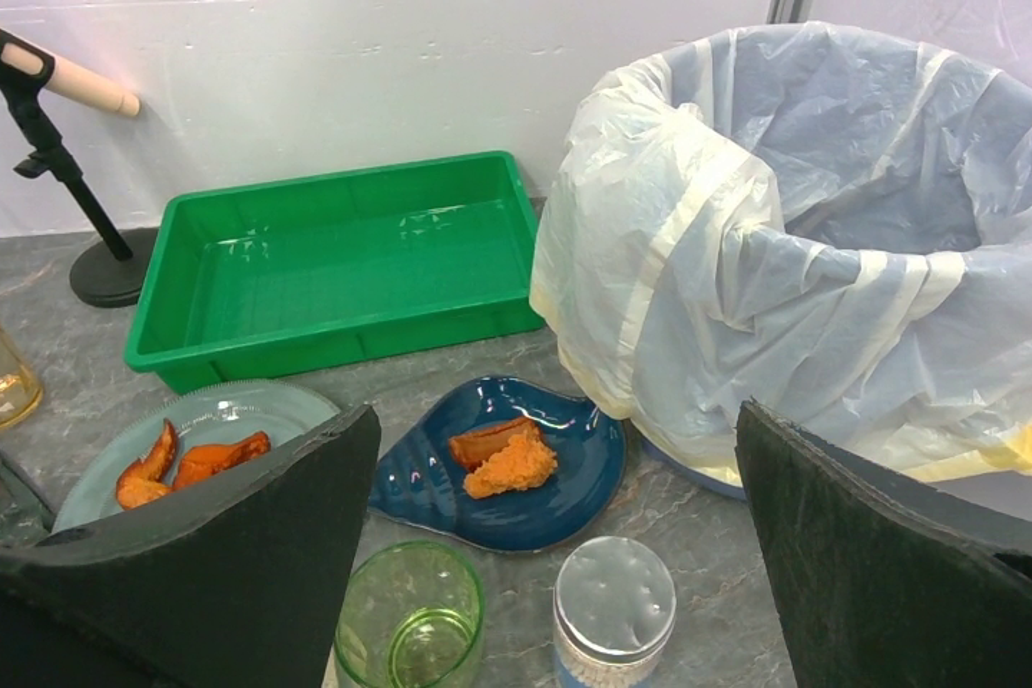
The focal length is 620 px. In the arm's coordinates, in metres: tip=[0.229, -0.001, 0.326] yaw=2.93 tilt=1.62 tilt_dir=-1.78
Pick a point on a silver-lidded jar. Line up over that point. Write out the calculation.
Silver-lidded jar: at (615, 595)
Where the gripper would land: (562, 654)
Gap right in the picture ≈ 0.025 m
Gap up in the picture ≈ 0.022 m
Picture right, in the arm's axes = (cos(yaw), sin(yaw)) = (cos(2.93), sin(2.93)) = (-0.978, 0.210)
Picture up, in the arm's axes = (-sin(yaw), cos(yaw)) = (-0.210, -0.978)
Move = gap right × picture right + gap up × picture up = 0.025 × (-0.978, 0.210) + 0.022 × (-0.210, -0.978) = (-0.029, -0.016) m
Target = tip + move = (0.229, -0.001) + (-0.029, -0.016) = (0.200, -0.017) m
Distance to move = √((-0.029)² + (-0.016)²) = 0.033 m
Already lined up (within 0.02 m)? 0.033 ≥ 0.02, so no
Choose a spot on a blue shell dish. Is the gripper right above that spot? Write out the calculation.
Blue shell dish: at (515, 522)
Where the gripper would land: (562, 654)
Gap right in the picture ≈ -0.036 m
Gap up in the picture ≈ 0.126 m
Picture right, in the arm's axes = (cos(yaw), sin(yaw)) = (cos(2.93), sin(2.93)) = (-0.978, 0.210)
Picture up, in the arm's axes = (-sin(yaw), cos(yaw)) = (-0.210, -0.978)
Move = gap right × picture right + gap up × picture up = -0.036 × (-0.978, 0.210) + 0.126 × (-0.210, -0.978) = (0.009, -0.131) m
Target = tip + move = (0.229, -0.001) + (0.009, -0.131) = (0.238, -0.132) m
Distance to move = √(0.009² + (-0.131)²) = 0.131 m
Lined up (within 0.02 m)? 0.131 ≥ 0.02, so no
